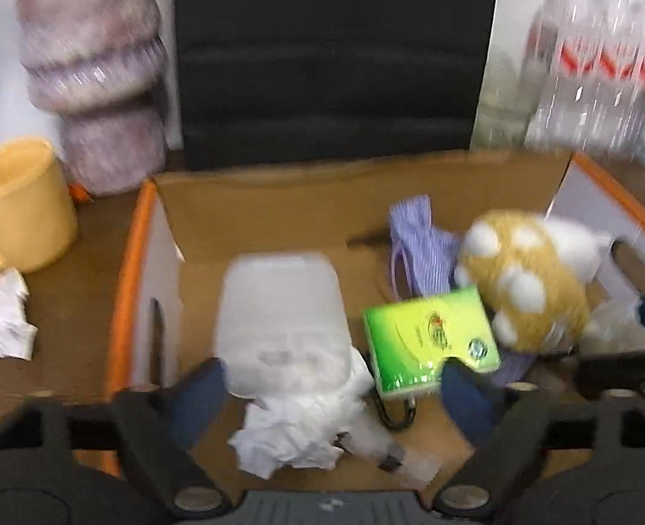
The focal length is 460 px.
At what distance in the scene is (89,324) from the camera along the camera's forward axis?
0.919 ft

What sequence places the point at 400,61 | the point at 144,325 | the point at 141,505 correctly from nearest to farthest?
the point at 141,505
the point at 144,325
the point at 400,61

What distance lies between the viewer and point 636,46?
1.295 ft

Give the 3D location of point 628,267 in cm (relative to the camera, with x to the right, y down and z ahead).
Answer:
(22.4, 0.4, 28.0)

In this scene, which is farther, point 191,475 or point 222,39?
point 222,39

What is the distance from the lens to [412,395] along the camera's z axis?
229 millimetres

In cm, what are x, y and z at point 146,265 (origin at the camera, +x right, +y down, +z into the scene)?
(-9.5, 0.2, 23.2)

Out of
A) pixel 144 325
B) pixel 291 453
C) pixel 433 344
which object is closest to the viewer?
pixel 291 453

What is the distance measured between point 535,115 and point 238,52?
33.2cm

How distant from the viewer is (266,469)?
18.0 cm

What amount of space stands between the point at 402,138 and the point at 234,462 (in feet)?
0.97

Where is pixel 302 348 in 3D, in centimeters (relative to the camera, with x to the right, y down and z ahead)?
(-1.0, 4.0, 21.3)

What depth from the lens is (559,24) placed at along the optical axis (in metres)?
0.39

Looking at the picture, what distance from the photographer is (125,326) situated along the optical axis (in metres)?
0.19

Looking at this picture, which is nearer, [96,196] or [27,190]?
[27,190]

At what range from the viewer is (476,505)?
57 mm

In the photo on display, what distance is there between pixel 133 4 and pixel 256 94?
0.13 m

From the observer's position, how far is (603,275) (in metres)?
0.30

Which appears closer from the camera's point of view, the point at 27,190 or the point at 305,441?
the point at 305,441

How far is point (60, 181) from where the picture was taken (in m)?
0.32

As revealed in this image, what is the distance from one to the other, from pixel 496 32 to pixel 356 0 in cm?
22.1

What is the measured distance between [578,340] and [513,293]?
50 millimetres

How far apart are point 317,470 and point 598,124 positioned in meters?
0.52
